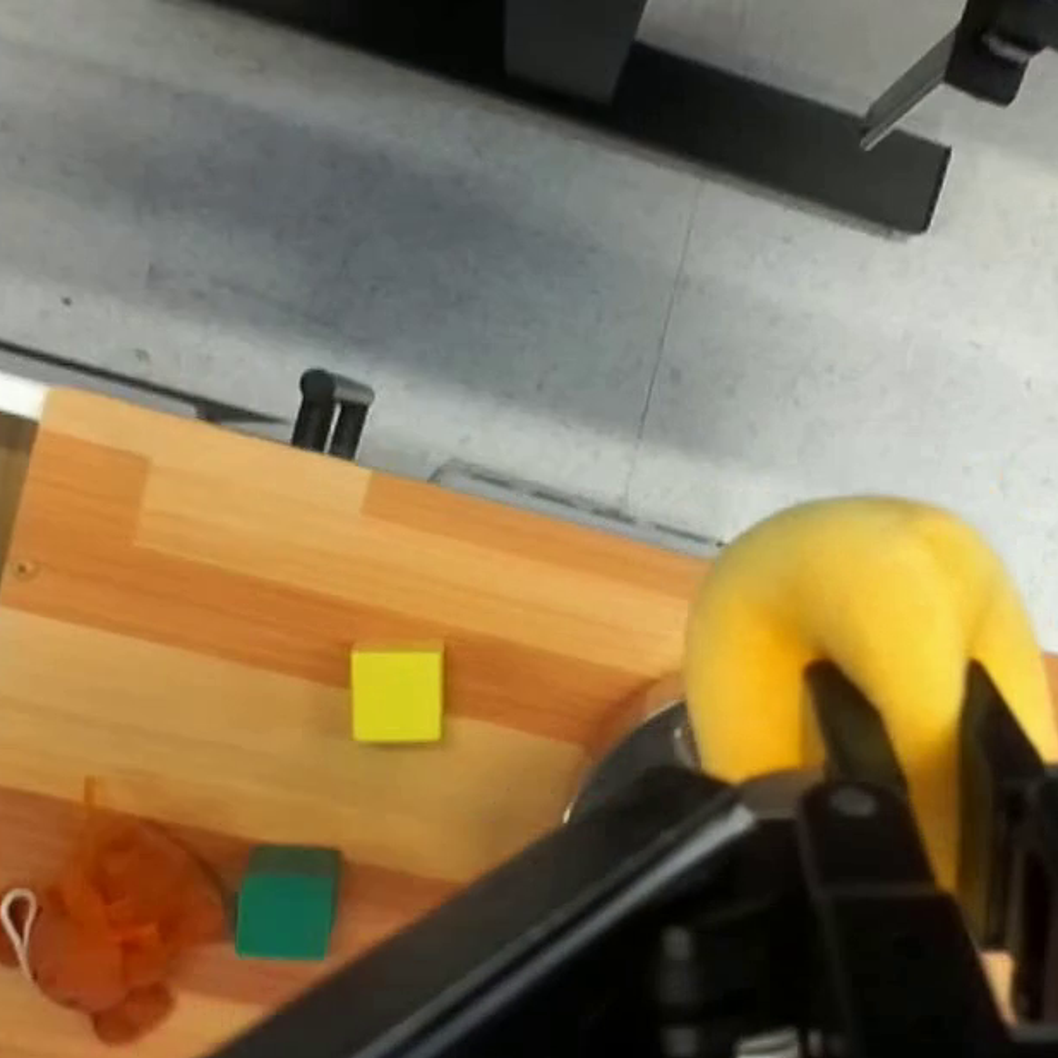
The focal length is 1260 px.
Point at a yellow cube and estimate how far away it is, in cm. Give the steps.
Location: (396, 691)
Endpoints: (397, 645), (397, 745)
Size in pixels = 745 - 645 = 100 px
True size ≈ 3.3 cm
Depth = focal length * true size / size in pixels = 1260 * 3.3 / 100 = 41.6 cm
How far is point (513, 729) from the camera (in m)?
0.449
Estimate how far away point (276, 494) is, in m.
0.423
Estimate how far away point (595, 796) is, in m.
0.396
